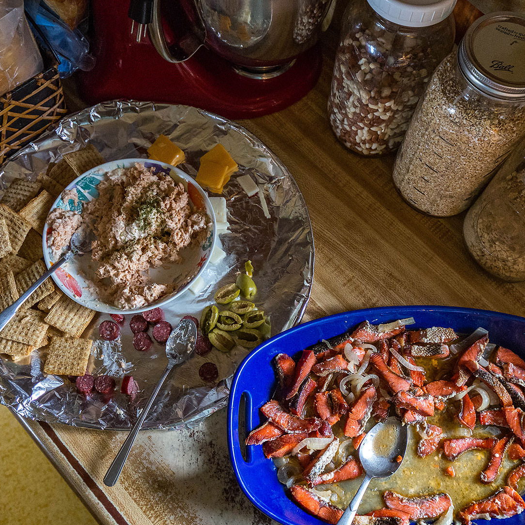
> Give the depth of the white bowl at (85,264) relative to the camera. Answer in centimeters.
Looks like 66.5 centimeters.
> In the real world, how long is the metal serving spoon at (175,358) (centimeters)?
Approximately 18.5 centimeters.
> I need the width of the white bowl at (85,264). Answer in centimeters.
16.1 centimeters
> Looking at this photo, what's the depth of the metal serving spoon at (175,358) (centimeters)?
Roughly 62.7 centimeters from the viewpoint.
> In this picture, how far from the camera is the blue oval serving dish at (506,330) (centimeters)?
The camera is 60.1 centimeters from the blue oval serving dish at (506,330).
